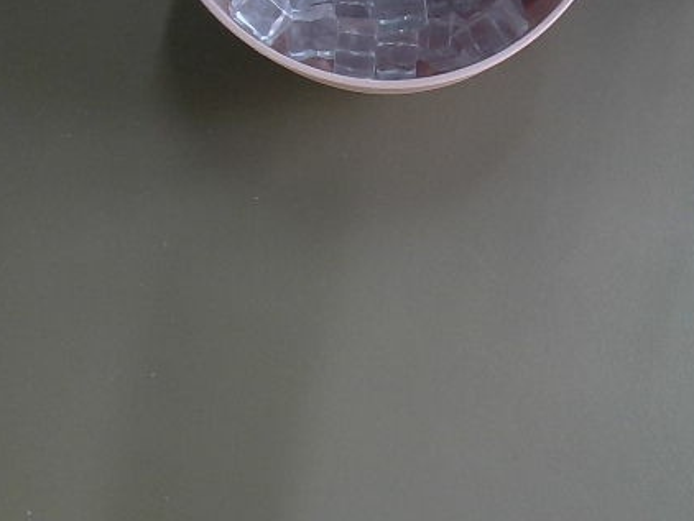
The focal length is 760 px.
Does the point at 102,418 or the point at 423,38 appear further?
the point at 102,418

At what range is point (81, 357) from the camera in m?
0.42

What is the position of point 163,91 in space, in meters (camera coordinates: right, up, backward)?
(-0.099, 0.092, -0.422)

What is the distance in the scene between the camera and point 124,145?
0.42m

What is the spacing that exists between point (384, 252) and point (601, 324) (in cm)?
12.5

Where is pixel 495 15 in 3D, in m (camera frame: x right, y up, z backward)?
(0.069, 0.114, -0.349)

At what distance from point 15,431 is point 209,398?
0.10m

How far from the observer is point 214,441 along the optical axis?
412mm

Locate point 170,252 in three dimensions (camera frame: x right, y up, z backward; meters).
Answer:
(-0.095, 0.004, -0.418)

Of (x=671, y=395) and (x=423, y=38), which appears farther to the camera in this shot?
(x=671, y=395)

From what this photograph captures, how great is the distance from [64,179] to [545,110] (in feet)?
0.86

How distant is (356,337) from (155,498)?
0.14 metres

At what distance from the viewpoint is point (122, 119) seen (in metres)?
0.42

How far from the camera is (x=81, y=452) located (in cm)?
41.4

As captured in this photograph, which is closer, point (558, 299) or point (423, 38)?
point (423, 38)

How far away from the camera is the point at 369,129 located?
0.42 meters

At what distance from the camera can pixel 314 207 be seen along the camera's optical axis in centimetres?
41.5

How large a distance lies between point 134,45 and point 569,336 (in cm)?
28.6

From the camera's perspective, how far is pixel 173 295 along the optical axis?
416 millimetres

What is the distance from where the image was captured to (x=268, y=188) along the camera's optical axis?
417mm

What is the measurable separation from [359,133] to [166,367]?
0.534ft
